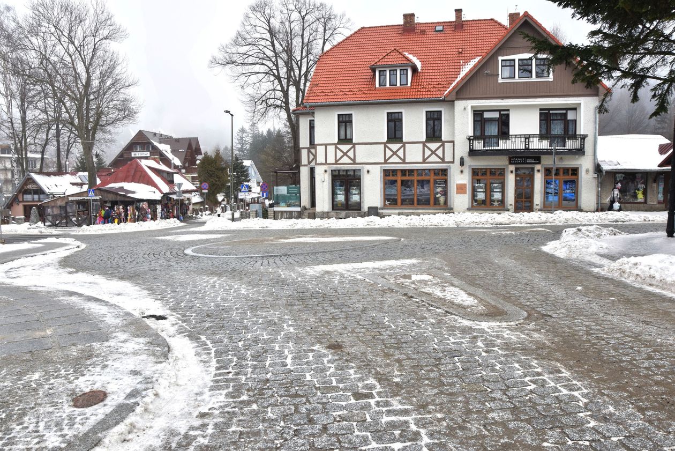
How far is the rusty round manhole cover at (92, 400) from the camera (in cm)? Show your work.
Endpoints: (72, 404), (107, 393)
True size ≈ 31.4 cm
Size in pixels = sqrt((107 - 72)^2 + (404 - 393)^2) = 37 px
Focal length ≈ 500 px
Distance from the camera = focal length * true size / size in pixels = 500 * 31.4 / 37 = 424.3 cm
